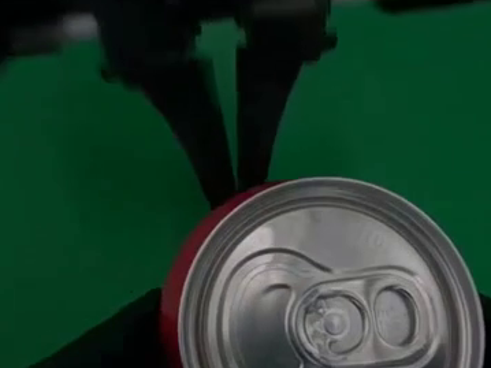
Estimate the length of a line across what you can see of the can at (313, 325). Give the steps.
Real size ≈ 5.6 cm
Edges: (161, 328), (481, 323)
Size in the image = √((481 − 161)² + (328 − 323)²) = 320 px
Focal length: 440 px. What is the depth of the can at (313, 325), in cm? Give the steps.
Depth = focal length × real size ÷ size in the image = 440 × 5.6 ÷ 320 = 7.7 cm
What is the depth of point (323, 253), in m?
0.079
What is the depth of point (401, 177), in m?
0.234
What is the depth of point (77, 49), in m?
0.241
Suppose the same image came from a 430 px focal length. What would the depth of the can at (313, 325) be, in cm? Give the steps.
Depth = focal length × real size ÷ size in the image = 430 × 5.6 ÷ 320 = 7.5 cm
